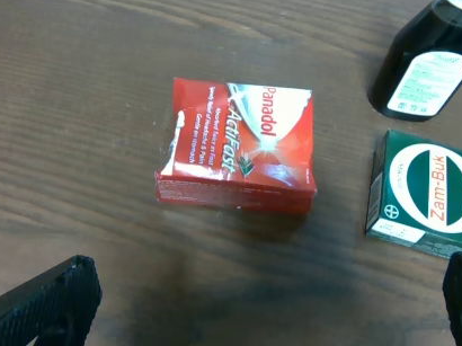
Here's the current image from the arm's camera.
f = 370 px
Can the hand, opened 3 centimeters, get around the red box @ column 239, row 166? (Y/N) N.
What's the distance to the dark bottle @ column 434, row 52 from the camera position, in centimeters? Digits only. 21.0
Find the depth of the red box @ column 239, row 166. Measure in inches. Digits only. 7.5
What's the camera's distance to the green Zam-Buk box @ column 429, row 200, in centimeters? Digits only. 19.8
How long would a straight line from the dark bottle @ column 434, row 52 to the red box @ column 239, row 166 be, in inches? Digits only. 5.1
